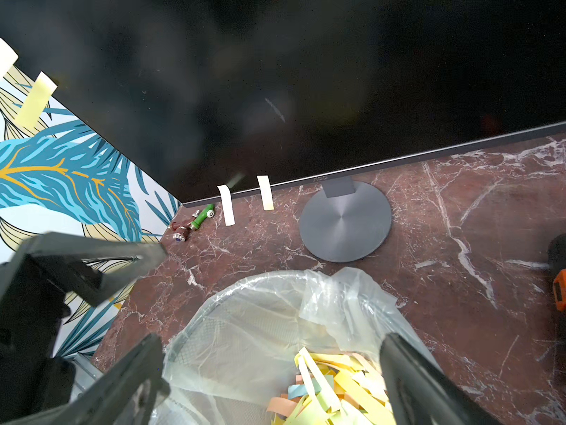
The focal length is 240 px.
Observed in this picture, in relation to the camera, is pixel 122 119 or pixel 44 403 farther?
pixel 122 119

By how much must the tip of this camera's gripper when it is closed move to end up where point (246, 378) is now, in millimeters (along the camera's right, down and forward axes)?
(-40, 139, 195)

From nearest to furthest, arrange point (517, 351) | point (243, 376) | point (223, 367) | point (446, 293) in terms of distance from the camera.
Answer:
point (223, 367) → point (243, 376) → point (517, 351) → point (446, 293)

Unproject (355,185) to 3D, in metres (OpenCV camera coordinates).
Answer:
(0.167, -0.059, 0.562)

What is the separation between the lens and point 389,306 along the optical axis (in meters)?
0.170

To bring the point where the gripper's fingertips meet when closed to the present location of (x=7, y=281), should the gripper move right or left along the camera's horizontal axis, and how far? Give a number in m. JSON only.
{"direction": "left", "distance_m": 0.153}

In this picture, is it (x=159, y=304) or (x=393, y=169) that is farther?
(x=159, y=304)

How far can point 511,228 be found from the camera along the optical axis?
411 millimetres

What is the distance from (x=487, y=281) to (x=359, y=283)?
0.326m

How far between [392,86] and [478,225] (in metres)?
0.313

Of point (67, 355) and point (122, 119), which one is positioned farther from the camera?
point (67, 355)

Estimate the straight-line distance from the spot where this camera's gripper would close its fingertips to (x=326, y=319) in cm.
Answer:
11.2

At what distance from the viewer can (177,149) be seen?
0.375m

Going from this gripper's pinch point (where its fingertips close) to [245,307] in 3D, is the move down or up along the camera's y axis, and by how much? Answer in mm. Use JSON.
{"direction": "down", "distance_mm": 40}

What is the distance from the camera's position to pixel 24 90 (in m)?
0.530

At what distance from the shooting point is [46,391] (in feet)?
0.437

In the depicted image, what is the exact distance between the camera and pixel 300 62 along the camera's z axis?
25.2cm

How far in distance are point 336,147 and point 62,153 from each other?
707 mm

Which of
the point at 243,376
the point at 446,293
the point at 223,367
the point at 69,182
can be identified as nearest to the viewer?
the point at 223,367

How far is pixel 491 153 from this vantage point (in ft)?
1.621

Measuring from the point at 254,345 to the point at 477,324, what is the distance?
12.74 inches

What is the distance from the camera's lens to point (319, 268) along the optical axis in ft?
1.648

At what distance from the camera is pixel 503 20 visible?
0.212 m

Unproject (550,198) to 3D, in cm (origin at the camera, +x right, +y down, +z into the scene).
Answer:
(43.6, -2.2, 41.4)

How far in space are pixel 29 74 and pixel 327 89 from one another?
0.382 m

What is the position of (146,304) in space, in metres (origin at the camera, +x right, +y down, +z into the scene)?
(-0.380, 0.238, 0.645)

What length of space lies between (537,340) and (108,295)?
1.645 ft
